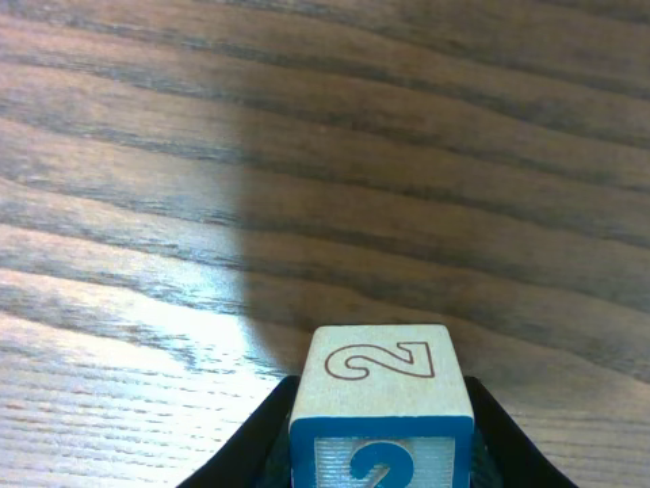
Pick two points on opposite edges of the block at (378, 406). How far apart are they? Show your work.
Real size ≈ 2.9 cm
Opposite edges: (294, 406), (470, 406)
Apparent size = 470 - 294 = 176 px
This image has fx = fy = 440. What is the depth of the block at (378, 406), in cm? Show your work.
Distance = focal length · real size / apparent size = 440 · 2.9 / 176 = 7.2 cm
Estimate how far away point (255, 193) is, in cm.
8.8
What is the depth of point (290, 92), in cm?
8.3
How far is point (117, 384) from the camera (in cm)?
10.1
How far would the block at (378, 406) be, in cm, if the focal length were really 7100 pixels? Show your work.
Distance = focal length · real size / apparent size = 7100 · 2.9 / 176 = 117.0 cm
